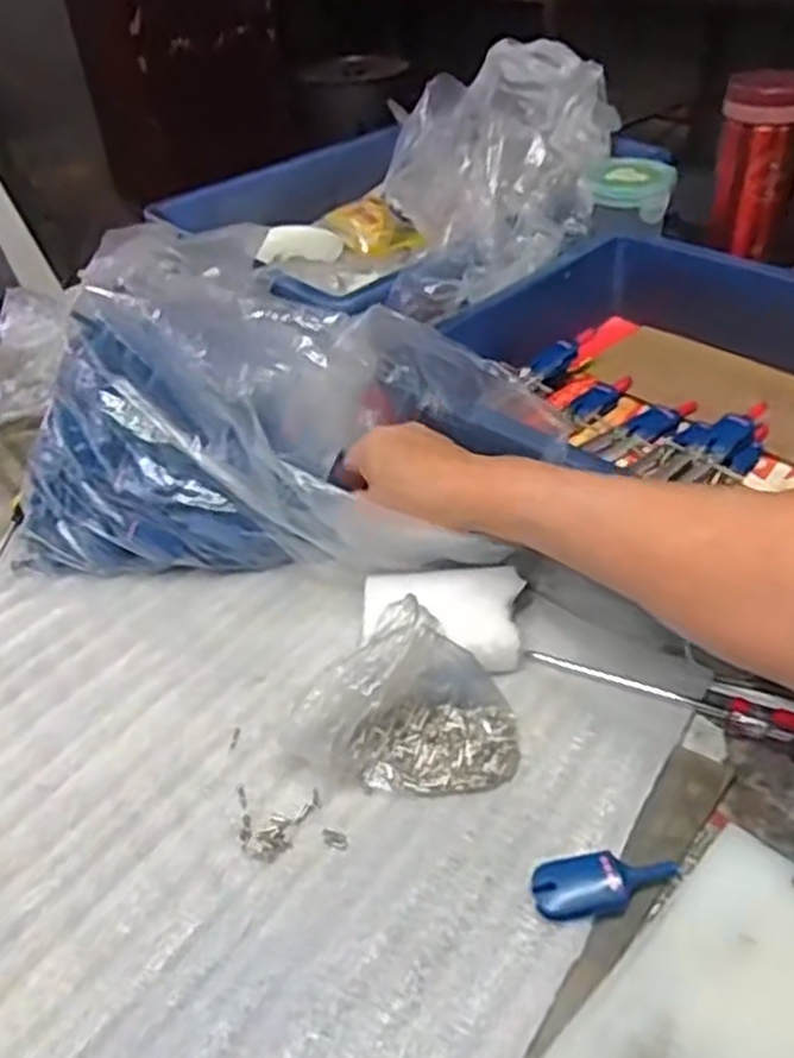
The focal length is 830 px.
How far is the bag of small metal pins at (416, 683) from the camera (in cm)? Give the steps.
Edges: (358, 646), (498, 786)
Actual span ≈ 9.1 cm
Apparent span = sqrt((498 - 358)^2 + (786 - 646)^2) = 198 px
Distance = focal length * actual span / apparent span = 830 * 9.1 / 198 = 38.1 cm
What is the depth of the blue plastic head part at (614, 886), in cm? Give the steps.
Edges: (531, 894), (679, 873)
Actual span ≈ 6.0 cm
Apparent span = sqrt((679 - 531)^2 + (894 - 873)^2) = 149 px
Distance = focal length * actual span / apparent span = 830 * 6.0 / 149 = 33.4 cm
